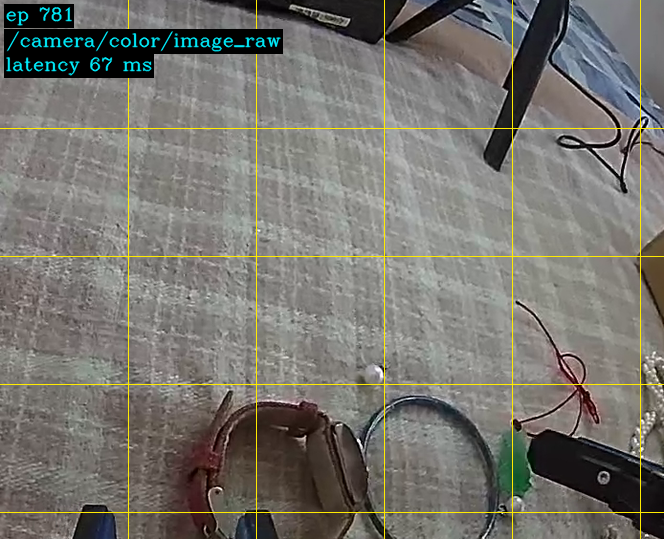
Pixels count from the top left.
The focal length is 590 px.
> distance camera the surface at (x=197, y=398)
It's 0.196 meters away.
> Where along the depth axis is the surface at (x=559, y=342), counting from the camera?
It's about 0.313 meters away.
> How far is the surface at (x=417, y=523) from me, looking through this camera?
It's roughly 0.210 meters from the lens.
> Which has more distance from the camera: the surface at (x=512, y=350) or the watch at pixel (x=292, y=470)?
The surface at (x=512, y=350).
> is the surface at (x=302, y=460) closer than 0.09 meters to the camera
No.
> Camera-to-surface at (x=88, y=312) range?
Depth: 0.195 meters.
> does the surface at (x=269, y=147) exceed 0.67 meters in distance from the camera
No.
